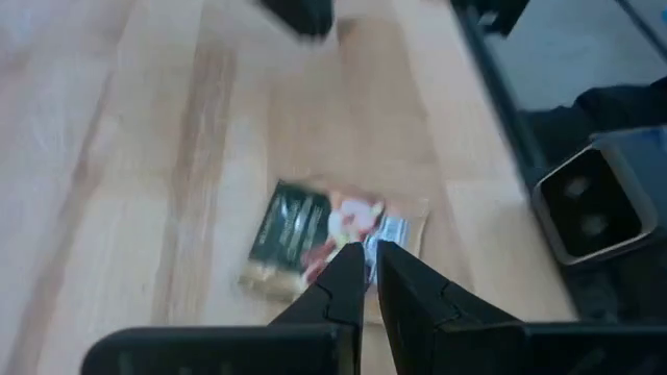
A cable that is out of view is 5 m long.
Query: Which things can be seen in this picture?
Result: A flat packet with a dark green part, a light wooden surface, black gripper fingers, and a dark object with a pale rim at the right.
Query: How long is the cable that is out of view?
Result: 5 m
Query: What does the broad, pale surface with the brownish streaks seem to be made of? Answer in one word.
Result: Wood
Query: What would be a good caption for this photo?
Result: A black gripper hovers near a small, colourful packet on a pale surface.
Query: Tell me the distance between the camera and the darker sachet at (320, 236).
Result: 0.158 m.
